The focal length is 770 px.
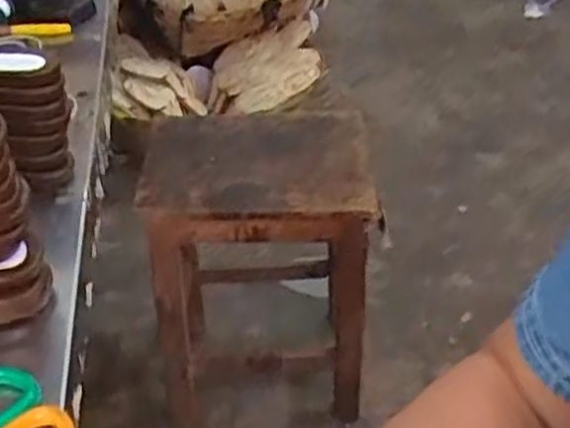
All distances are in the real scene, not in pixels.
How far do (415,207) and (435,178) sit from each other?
4.78 inches

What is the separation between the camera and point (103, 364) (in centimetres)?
132.1

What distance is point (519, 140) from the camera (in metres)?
1.926

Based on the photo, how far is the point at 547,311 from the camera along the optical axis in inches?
13.29

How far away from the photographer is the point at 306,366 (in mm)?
1216

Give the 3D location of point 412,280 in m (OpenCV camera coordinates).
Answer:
(0.257, 0.135, 1.571)

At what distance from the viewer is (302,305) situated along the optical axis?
1.478 meters

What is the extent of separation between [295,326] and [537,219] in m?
0.606

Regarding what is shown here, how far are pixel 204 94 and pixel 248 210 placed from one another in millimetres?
966

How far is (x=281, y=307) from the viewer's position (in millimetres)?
1466

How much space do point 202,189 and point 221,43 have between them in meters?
0.864

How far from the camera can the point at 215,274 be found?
4.433 feet

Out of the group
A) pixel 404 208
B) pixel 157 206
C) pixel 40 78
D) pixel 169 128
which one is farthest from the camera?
pixel 404 208

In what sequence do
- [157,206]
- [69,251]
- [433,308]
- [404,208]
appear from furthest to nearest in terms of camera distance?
[404,208]
[433,308]
[157,206]
[69,251]

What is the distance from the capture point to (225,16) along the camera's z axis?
1.758 meters

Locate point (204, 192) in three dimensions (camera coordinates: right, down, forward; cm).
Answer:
(-10.5, -2.8, 100.4)

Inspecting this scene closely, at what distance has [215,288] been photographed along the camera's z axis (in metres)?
1.374

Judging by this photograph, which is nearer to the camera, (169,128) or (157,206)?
(157,206)

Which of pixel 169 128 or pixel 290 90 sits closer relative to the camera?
pixel 169 128

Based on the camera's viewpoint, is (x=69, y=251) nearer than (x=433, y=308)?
Yes

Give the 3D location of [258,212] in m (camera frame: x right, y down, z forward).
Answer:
(-0.034, -0.002, 0.994)

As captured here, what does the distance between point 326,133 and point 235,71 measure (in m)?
0.720

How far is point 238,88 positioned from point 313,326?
0.598 meters
